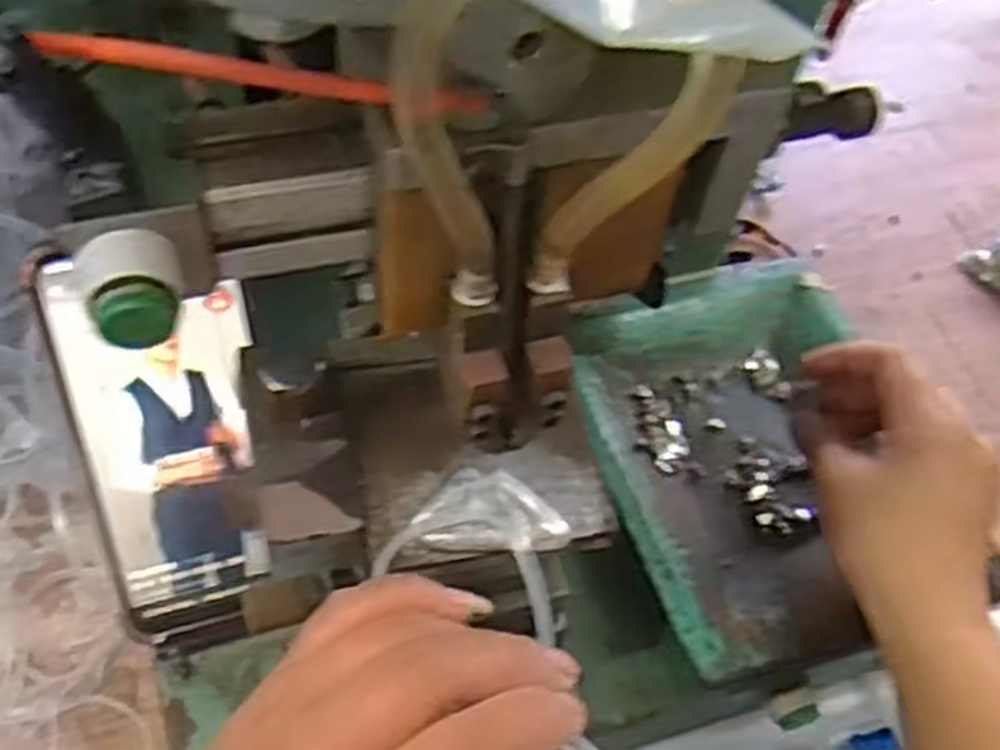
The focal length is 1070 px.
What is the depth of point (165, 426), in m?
0.409
